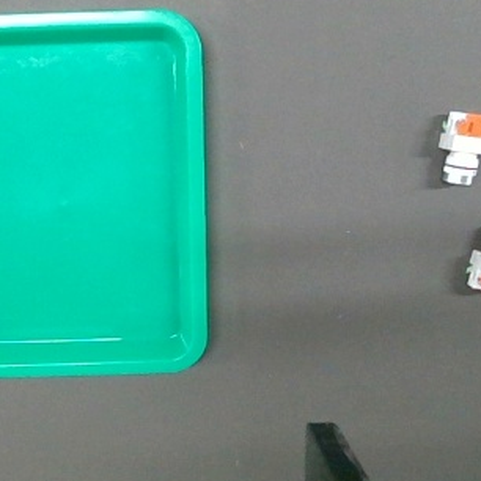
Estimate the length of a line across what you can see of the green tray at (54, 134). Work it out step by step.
Actual size ≈ 33.1 cm
Edge pixels: (46, 15), (59, 374)
Size in the image = sqrt((59 - 46)^2 + (374 - 15)^2) = 359 px
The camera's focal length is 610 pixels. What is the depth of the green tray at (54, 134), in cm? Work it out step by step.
Depth = focal length * actual size / size in the image = 610 * 33.1 / 359 = 56.2 cm
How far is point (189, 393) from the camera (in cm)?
62.6
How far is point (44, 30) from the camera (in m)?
0.525
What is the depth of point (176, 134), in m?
0.559
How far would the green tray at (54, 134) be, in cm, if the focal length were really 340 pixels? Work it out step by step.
Depth = focal length * actual size / size in the image = 340 * 33.1 / 359 = 31.3 cm
